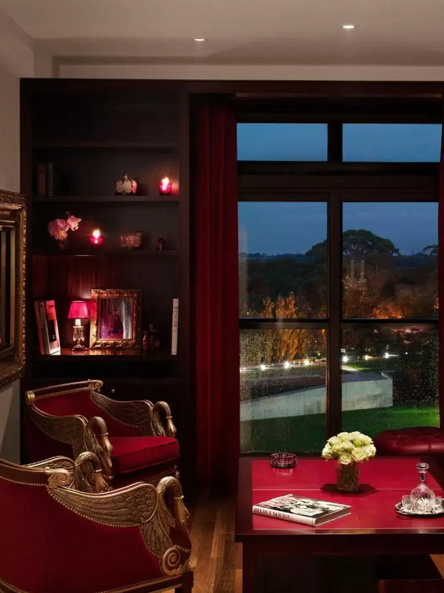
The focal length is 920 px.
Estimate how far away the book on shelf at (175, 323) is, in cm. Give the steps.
Edge pixels: (175, 297), (174, 355)
True size: about 36.7 cm
Apparent size = sqrt((175 - 174)^2 + (355 - 297)^2) = 58 px
Distance = focal length * true size / apparent size = 920 * 36.7 / 58 = 582.1 cm
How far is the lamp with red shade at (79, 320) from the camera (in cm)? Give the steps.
Edge pixels: (78, 300), (78, 350)
True size: about 32.9 cm
Apparent size = 350 - 300 = 50 px
Distance = focal length * true size / apparent size = 920 * 32.9 / 50 = 605.4 cm
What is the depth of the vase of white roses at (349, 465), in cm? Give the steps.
Edge pixels: (349, 431), (349, 492)
True size: about 27.4 cm
Apparent size = 492 - 431 = 61 px
Distance = focal length * true size / apparent size = 920 * 27.4 / 61 = 413.2 cm
